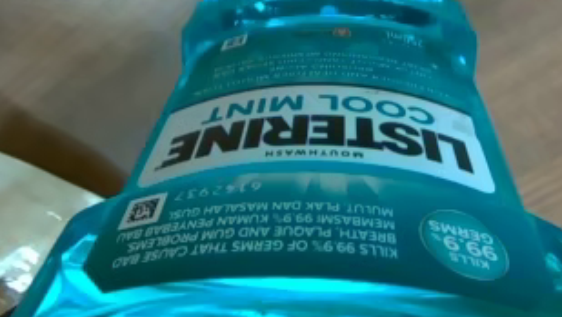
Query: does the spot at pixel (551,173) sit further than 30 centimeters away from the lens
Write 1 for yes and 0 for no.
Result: 0
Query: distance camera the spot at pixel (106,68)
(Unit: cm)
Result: 19.2
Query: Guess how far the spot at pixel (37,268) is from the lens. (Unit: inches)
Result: 8.5
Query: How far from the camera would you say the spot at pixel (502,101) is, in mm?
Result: 191
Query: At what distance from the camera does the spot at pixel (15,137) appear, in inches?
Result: 8.2
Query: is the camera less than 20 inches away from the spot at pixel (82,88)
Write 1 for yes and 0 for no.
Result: 1
